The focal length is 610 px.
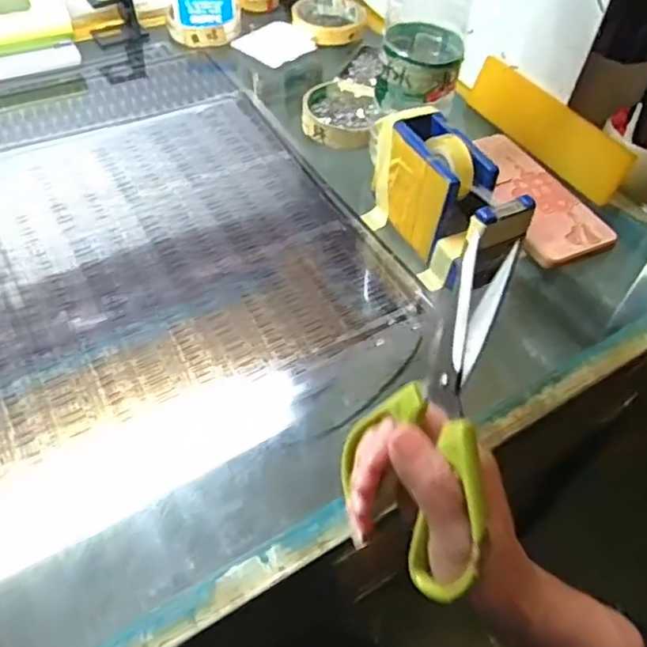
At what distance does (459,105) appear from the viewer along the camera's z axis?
2.126ft

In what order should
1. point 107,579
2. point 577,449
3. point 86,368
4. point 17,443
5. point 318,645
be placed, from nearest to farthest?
point 107,579 < point 17,443 < point 86,368 < point 318,645 < point 577,449

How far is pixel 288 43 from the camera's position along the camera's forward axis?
0.704 meters

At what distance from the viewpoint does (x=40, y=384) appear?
38.7 cm

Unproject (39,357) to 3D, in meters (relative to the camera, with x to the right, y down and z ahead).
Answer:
(-0.188, 0.022, 0.401)

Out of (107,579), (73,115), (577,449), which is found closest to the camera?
(107,579)

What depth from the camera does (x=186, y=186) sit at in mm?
524

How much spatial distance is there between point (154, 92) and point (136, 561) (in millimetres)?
474

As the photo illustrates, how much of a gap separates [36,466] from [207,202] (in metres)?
0.256

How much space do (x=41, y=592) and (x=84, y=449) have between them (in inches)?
3.26

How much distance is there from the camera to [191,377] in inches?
15.62

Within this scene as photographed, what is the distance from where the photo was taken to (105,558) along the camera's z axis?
319 mm

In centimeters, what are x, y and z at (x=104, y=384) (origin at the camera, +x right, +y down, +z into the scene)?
(-14.1, 3.9, 39.0)

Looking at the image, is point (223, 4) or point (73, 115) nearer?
point (73, 115)

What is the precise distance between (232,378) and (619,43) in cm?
48.7

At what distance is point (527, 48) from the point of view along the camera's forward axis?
577mm

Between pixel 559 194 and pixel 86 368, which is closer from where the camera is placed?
pixel 86 368

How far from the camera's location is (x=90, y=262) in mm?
459

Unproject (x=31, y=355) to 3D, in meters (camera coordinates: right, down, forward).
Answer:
(-0.193, 0.021, 0.401)

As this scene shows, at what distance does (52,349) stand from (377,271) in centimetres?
24.0

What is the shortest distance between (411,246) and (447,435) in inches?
9.75

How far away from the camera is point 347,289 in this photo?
1.497ft

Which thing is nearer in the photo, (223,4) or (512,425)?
(512,425)
